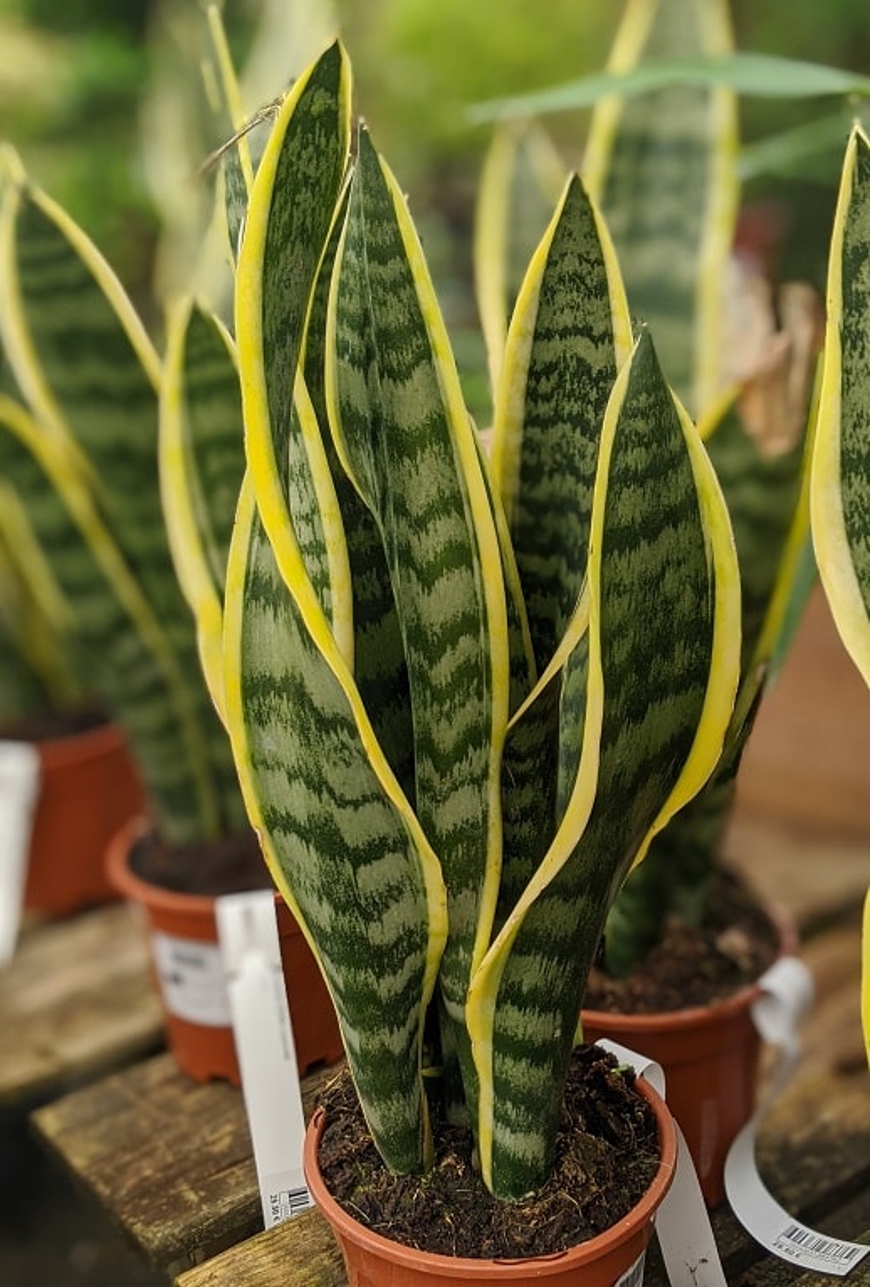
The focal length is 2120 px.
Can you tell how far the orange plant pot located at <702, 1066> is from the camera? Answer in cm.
Somewhere near 86.1 cm.

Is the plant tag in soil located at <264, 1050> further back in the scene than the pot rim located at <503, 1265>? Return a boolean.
True

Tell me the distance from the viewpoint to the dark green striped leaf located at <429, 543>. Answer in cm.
65.1 cm or so.

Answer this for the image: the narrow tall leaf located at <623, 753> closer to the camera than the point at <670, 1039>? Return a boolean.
True

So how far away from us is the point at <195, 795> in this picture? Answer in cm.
I'd estimate 103.9 cm.

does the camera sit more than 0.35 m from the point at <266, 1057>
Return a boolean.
True

